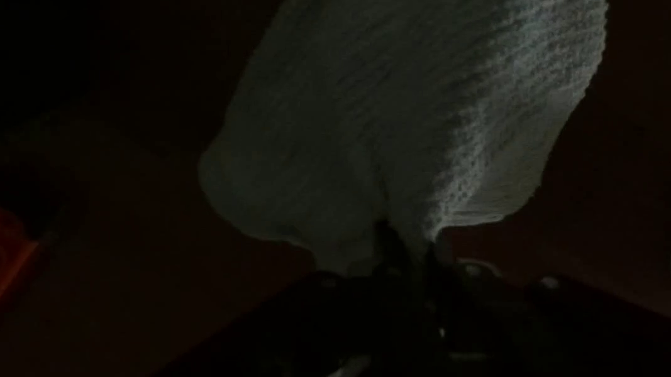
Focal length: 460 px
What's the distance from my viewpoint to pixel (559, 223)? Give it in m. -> 0.265 m
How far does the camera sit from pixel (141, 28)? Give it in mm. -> 223 mm
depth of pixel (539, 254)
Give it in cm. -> 27.4 cm
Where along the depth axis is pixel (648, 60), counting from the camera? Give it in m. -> 0.227 m
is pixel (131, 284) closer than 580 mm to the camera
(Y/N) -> Y
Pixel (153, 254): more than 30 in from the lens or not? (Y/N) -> N
